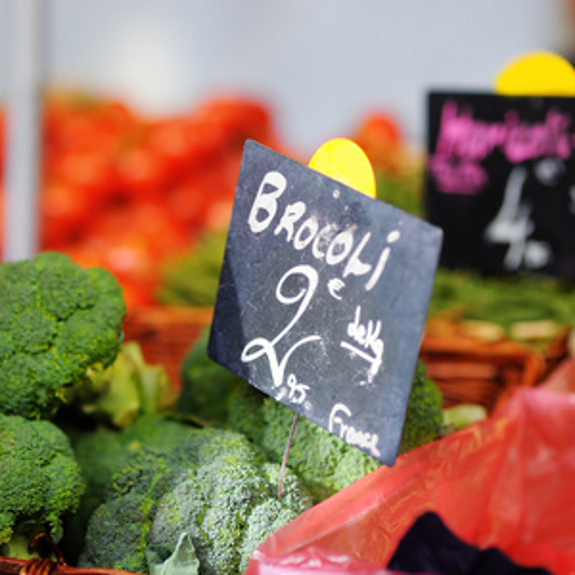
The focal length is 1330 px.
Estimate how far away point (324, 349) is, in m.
0.84
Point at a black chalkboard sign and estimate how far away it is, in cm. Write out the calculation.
Pixel: (324, 299)
Edges: (255, 142), (390, 464)
Size in the image = √((390 − 255)² + (464 − 142)²) = 349 px
True size ≈ 22.0 cm
Depth = focal length × true size ÷ size in the image = 1330 × 22.0 ÷ 349 = 83.8 cm
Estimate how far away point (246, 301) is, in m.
0.88
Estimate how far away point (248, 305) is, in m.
0.88
